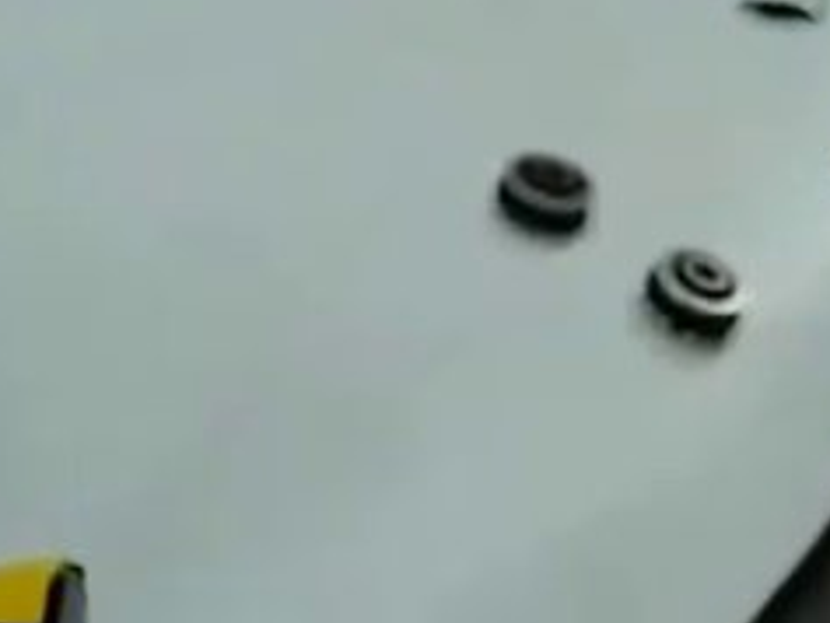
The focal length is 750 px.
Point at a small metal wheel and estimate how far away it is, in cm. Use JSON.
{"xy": [541, 187], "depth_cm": 32.8}
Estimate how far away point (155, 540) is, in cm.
17.4
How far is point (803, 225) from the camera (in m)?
0.393
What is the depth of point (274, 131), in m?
0.348
